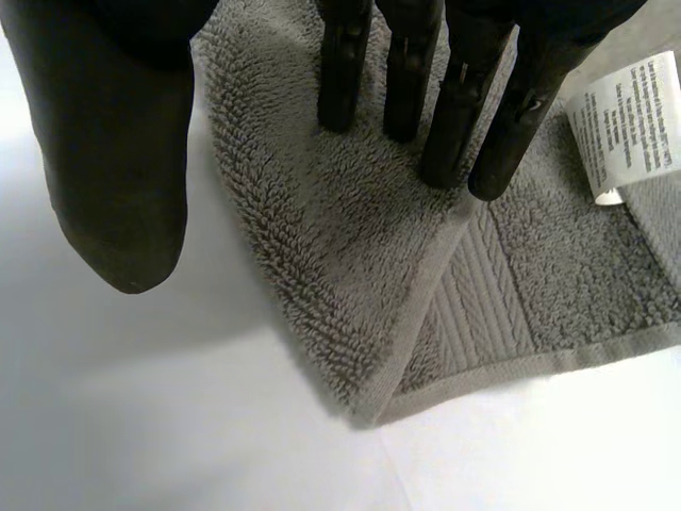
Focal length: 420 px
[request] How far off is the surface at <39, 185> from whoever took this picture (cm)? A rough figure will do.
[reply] 23 centimeters
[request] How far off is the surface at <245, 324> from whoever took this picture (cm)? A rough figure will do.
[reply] 25 centimeters
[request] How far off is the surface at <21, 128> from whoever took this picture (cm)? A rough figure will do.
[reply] 23 centimeters
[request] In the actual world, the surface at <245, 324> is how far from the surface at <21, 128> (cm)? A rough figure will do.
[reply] 16 centimeters
